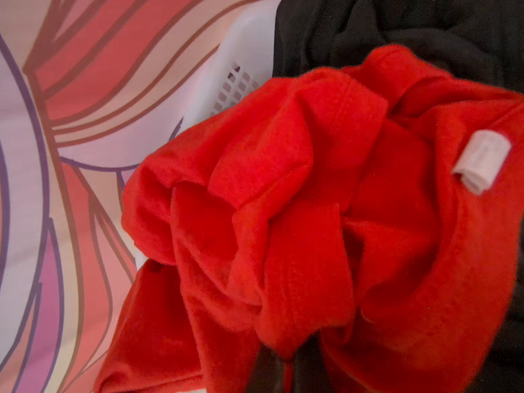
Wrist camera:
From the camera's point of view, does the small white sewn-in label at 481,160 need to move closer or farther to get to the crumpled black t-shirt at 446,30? Farther.
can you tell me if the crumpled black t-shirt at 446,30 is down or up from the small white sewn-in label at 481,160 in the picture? Up.
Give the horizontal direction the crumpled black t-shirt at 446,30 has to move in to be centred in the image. Left.
